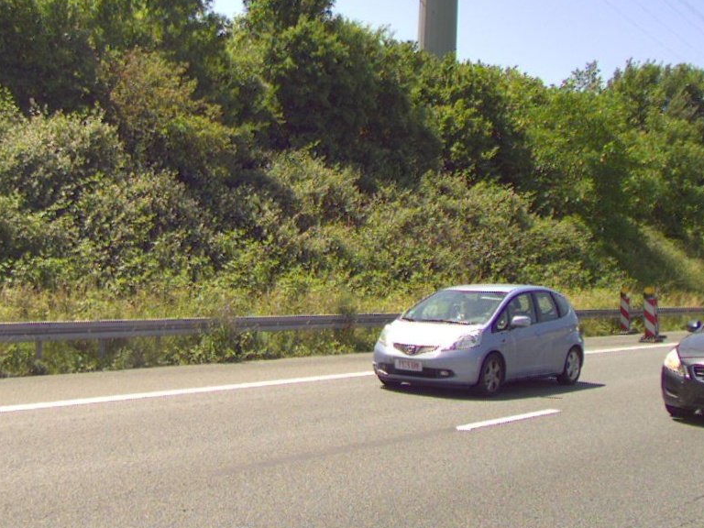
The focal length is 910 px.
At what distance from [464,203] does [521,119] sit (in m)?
10.4

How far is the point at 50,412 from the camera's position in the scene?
9.47 meters

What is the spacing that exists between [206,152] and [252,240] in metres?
3.21

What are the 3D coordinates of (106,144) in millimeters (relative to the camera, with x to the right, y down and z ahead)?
(-6192, -2966, 22649)

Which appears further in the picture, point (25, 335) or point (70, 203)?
point (70, 203)

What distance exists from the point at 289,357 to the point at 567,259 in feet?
66.1

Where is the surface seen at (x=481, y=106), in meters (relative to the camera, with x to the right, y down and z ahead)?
(5.57, -6.83, 43.86)

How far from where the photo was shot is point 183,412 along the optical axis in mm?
9952

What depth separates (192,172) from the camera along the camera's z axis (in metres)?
25.3

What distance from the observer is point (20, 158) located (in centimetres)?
2038

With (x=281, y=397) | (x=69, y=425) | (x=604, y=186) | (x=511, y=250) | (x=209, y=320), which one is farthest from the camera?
(x=604, y=186)

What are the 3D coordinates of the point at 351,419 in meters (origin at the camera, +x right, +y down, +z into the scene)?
(-0.02, 1.61, 10.05)

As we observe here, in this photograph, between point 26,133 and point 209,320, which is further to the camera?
point 26,133

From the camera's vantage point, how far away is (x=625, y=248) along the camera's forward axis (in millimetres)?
48088

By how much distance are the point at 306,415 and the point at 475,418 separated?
181 cm

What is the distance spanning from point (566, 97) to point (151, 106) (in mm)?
23637

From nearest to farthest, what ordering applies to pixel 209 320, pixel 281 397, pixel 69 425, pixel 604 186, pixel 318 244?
pixel 69 425 → pixel 281 397 → pixel 209 320 → pixel 318 244 → pixel 604 186

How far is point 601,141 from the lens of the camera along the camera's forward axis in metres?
46.0

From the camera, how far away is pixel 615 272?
38.8 meters

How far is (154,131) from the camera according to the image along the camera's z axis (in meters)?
24.8

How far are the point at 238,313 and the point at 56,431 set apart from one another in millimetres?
10450

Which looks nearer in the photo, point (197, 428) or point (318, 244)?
point (197, 428)

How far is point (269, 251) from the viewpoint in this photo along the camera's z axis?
24.8 meters
